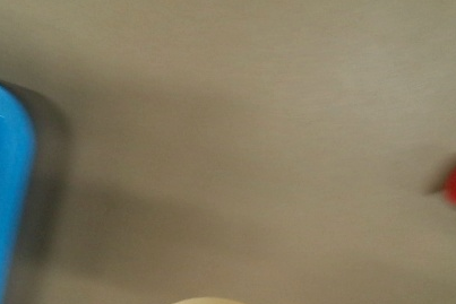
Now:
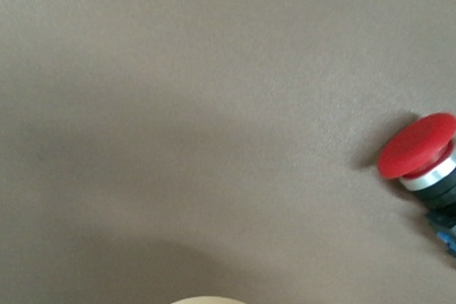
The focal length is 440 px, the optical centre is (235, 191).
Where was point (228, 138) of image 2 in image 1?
[338, 186]
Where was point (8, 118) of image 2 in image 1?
[186, 192]
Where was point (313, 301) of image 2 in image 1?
[405, 285]
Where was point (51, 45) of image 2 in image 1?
[211, 140]
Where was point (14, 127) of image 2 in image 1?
[190, 198]
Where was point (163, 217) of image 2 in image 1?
[298, 244]
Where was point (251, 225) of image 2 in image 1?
[359, 241]
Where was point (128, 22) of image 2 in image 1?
[263, 117]
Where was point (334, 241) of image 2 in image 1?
[416, 244]
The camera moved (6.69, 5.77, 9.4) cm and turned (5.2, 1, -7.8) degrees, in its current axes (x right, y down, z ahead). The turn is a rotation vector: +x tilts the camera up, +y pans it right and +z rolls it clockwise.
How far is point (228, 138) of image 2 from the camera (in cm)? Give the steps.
In image 1: (338, 186)
Lens distortion: small
Without the rotation = (338, 186) rotated by (-5.2, -1, 7.8) degrees = (327, 239)
Disparity in y = 239 - 138 = 101 px
Pixels from centre = 239 - 191 = 48 px
Depth = (focal length * move down - pixels from centre * move ahead) / disparity = (440 * 5.77 - 48 * 9.4) / 101 = (2538.8 - 451.2) / 101 = 2087.6 / 101 = 20.7 cm
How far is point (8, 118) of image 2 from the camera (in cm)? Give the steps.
In image 1: (186, 192)
Lens distortion: small
Without the rotation = (186, 192) rotated by (-5.2, -1, 7.8) degrees = (176, 225)
Disparity in x = 176 - 8 = 168 px
Pixels from centre = 176 - 235 = -59 px
Depth = (focal length * move right - pixels from centre * move ahead) / disparity = (440 * 6.69 - (-59) * 9.4) / 168 = (2943.6 - (-554.6)) / 168 = 3498.2 / 168 = 20.8 cm
